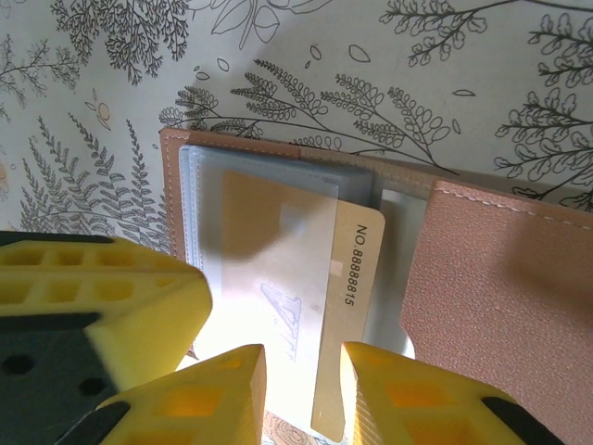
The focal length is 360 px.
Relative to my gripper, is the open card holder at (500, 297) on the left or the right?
right

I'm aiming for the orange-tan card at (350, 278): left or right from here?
right

